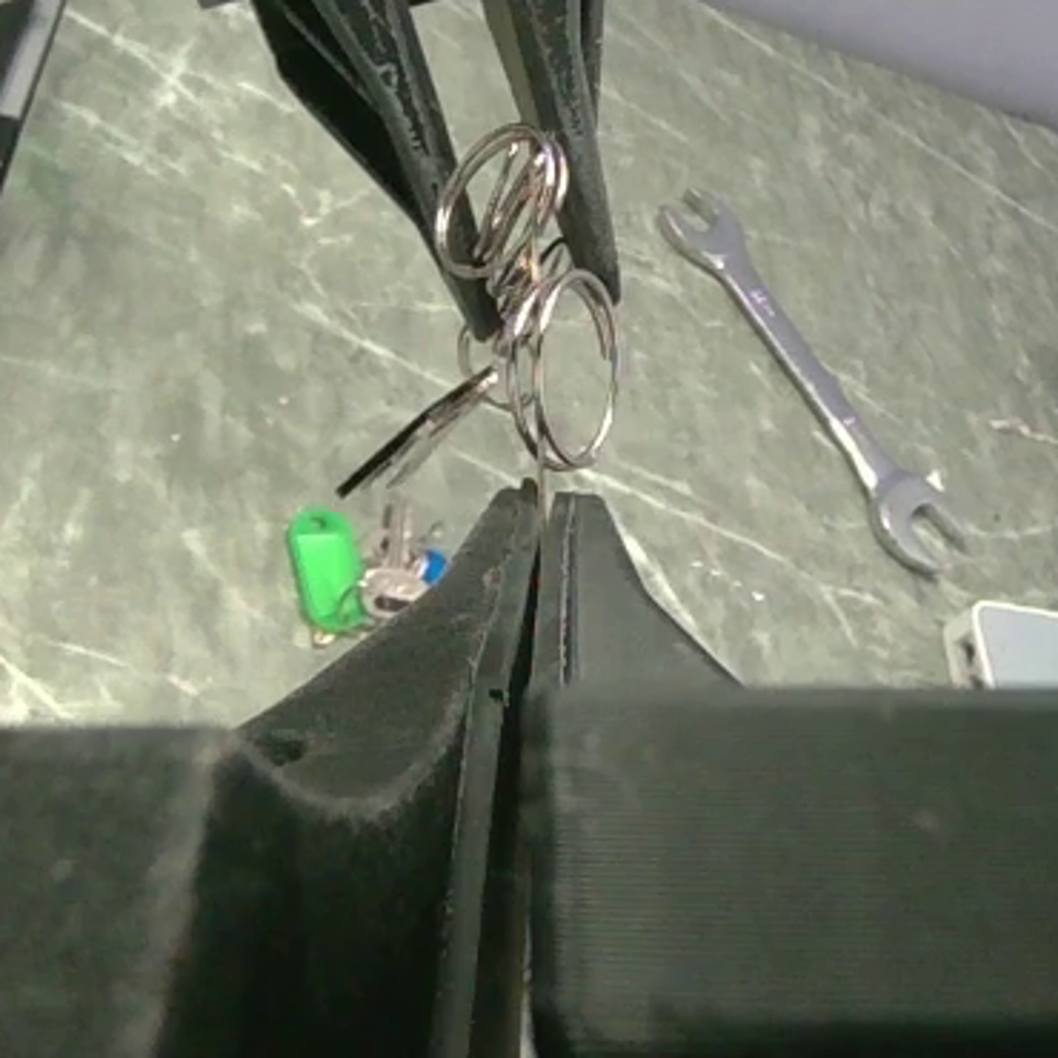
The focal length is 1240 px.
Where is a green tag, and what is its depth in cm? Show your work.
Location: (324, 547)
Endpoints: (316, 511), (340, 629)
Size in the image = √((340 - 316)² + (629 - 511)²) = 120 px
Real size ≈ 4.5 cm
Depth = focal length × real size / size in the image = 1240 × 4.5 / 120 = 46.5 cm
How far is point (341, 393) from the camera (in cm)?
49.0
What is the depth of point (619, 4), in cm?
72.4
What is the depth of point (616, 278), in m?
0.201
